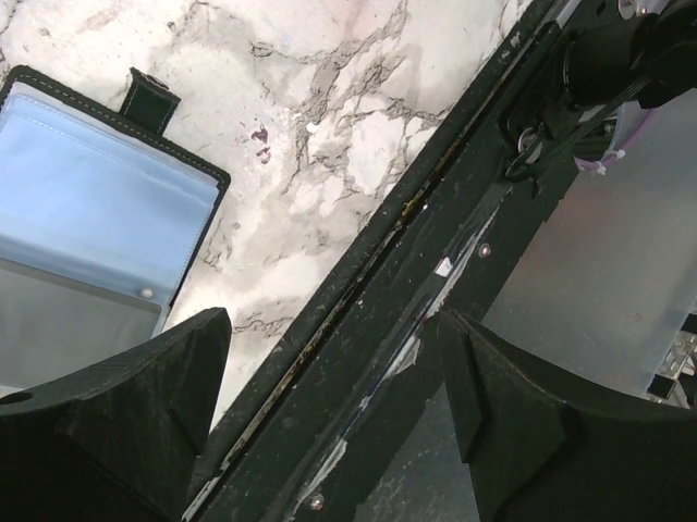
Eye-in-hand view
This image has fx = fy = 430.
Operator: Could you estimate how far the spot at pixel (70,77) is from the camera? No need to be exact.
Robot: 20cm.
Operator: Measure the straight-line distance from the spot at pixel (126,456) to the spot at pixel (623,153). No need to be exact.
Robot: 51cm.
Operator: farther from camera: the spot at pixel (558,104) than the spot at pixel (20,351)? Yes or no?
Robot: Yes.
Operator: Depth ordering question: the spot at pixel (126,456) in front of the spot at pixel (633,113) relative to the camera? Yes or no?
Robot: Yes.
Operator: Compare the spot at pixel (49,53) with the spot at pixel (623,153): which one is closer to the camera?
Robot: The spot at pixel (49,53).
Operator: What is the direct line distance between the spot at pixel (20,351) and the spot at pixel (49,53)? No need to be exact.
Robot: 14cm.
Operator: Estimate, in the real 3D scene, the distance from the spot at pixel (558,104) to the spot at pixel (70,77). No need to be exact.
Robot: 36cm.
